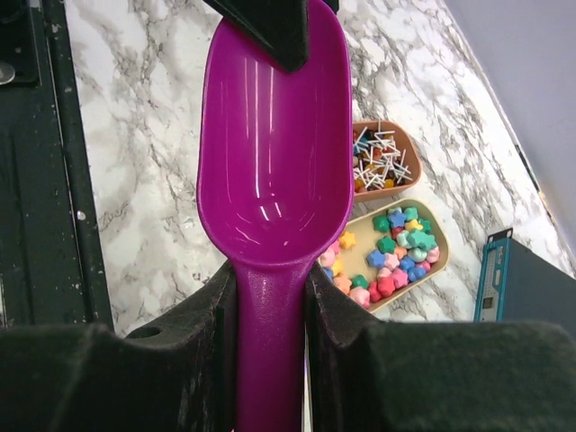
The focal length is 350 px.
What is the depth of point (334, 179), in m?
0.135
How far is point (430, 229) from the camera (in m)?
0.461
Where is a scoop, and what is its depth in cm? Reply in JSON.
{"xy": [274, 175], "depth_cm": 15.0}
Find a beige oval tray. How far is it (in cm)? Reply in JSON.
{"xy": [353, 258], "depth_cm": 43.9}
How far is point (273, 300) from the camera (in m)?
0.115
